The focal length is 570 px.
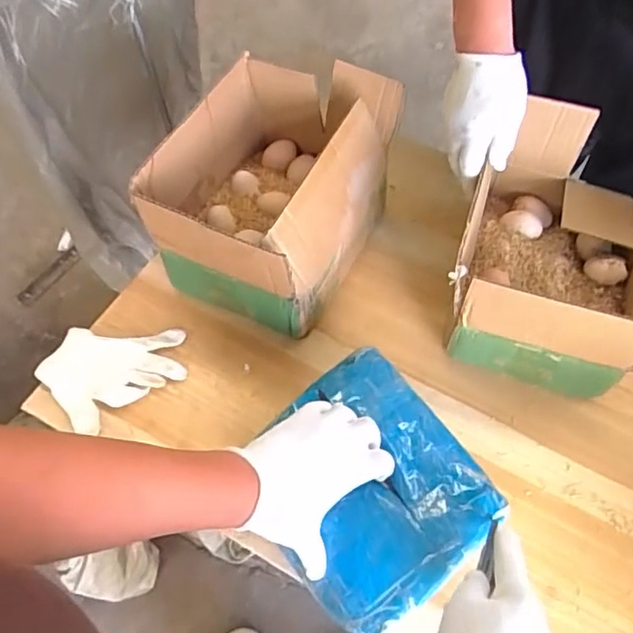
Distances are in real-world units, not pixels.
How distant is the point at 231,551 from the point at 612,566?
853 millimetres

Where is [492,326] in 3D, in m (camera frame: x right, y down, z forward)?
(0.182, 0.010, 0.583)

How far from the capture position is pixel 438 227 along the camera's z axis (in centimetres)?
77.0

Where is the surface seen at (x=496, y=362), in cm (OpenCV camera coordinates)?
(20.6, 5.3, 64.7)

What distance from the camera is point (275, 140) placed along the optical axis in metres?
0.773

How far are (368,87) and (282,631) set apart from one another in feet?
3.419

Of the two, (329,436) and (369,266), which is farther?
(369,266)

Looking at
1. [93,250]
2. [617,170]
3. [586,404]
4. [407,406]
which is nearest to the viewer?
[407,406]

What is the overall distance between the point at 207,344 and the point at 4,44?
0.410m

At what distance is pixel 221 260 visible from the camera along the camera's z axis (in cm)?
60.0

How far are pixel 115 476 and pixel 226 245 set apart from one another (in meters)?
0.259

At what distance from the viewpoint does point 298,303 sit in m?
0.622

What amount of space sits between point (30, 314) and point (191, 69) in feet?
2.570

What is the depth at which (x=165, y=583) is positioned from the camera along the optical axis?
122.1cm

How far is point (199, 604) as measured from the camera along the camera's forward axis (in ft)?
3.952

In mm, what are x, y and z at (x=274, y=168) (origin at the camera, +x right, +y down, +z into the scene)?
(-56, -200, 780)

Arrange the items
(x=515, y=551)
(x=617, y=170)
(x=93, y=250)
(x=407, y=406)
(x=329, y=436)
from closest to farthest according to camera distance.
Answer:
(x=515, y=551) < (x=329, y=436) < (x=407, y=406) < (x=617, y=170) < (x=93, y=250)

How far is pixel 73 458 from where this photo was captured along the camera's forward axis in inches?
14.31

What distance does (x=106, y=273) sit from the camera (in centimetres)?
117.9

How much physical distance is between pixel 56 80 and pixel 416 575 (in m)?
1.038

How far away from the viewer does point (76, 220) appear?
103.6 centimetres

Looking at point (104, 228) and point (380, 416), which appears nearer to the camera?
point (380, 416)
